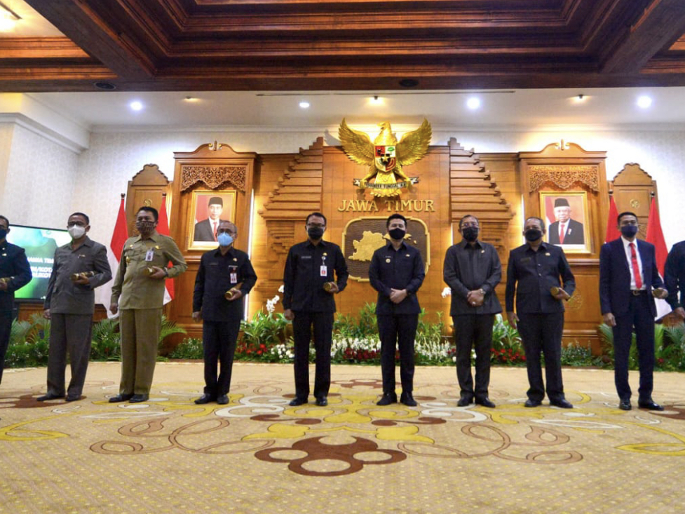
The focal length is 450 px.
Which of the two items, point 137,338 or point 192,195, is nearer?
point 137,338

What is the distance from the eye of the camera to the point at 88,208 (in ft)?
27.7

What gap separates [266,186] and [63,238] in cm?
337

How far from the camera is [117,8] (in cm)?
457

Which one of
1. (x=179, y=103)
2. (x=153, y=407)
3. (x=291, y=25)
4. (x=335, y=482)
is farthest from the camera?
(x=179, y=103)

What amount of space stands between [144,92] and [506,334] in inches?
263

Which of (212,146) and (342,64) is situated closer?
(342,64)

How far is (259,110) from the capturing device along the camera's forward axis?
7.86 m

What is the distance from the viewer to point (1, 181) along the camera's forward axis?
704cm

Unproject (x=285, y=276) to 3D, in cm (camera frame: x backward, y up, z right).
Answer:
(-343, -15, -44)

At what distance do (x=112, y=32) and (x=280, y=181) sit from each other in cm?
366

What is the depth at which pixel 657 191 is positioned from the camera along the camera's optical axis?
7.70m

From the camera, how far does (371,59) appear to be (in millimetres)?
5474

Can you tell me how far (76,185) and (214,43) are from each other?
4786 millimetres

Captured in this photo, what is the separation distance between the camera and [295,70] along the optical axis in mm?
5629

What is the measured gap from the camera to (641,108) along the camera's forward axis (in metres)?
7.24

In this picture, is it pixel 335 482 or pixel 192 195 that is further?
pixel 192 195

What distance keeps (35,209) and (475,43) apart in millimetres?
7328

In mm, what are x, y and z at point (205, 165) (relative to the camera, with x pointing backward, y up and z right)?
(-8226, 1664, -2506)

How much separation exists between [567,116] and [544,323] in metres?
5.85

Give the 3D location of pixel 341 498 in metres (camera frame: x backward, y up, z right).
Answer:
(-1.42, -0.77, 0.00)

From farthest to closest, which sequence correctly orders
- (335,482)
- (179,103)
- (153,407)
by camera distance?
(179,103), (153,407), (335,482)

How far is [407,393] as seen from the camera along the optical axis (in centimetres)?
322
